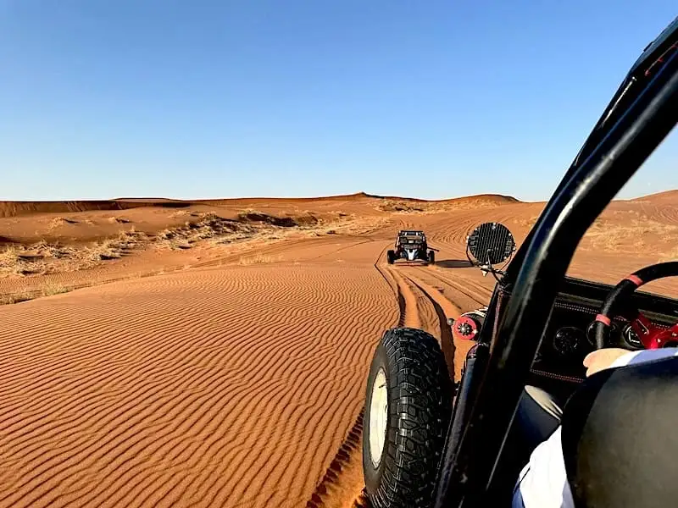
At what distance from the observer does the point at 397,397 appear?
2361mm

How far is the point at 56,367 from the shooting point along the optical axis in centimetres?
628

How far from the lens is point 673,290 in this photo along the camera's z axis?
6953 millimetres

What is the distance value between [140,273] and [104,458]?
64.4 ft

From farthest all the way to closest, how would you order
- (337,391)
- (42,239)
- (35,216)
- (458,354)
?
1. (35,216)
2. (42,239)
3. (458,354)
4. (337,391)

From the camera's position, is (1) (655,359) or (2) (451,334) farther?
(2) (451,334)

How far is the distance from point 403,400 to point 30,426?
164 inches

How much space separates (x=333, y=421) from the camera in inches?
202

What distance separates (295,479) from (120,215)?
143ft

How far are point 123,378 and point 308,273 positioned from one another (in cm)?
1029

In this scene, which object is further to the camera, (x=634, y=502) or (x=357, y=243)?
(x=357, y=243)

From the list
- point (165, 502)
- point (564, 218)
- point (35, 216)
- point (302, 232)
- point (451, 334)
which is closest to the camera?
point (564, 218)

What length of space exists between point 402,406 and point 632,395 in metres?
1.50

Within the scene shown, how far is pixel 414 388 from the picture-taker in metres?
2.35

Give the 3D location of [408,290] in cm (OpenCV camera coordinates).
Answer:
(188, 99, 1366)

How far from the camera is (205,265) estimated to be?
77.9 feet

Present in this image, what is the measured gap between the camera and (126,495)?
3.80m

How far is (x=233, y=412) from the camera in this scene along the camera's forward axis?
205 inches

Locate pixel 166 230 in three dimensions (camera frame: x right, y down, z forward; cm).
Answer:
(-1222, -165, 3609)

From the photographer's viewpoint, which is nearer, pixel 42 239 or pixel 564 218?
pixel 564 218

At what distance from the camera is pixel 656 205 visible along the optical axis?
6.49 ft

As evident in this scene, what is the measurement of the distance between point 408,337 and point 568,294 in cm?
104

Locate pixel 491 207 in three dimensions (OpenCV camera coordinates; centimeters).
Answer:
(1647, -507, 5484)
